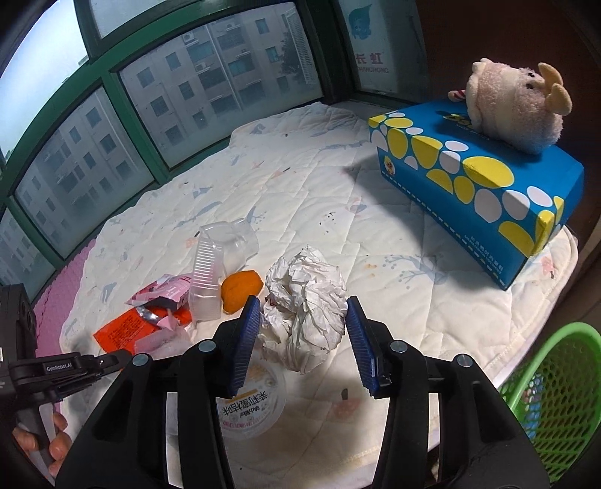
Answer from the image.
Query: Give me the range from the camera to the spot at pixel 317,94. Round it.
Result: Depth: 66cm.
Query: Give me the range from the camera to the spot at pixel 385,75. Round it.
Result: Depth: 69cm.
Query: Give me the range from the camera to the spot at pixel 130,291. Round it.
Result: Depth: 30cm.
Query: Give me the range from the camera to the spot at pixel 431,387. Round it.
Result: Depth: 6cm.
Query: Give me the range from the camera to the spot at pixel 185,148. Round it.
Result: Depth: 60cm.
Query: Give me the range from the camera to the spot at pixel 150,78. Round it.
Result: Depth: 41cm.
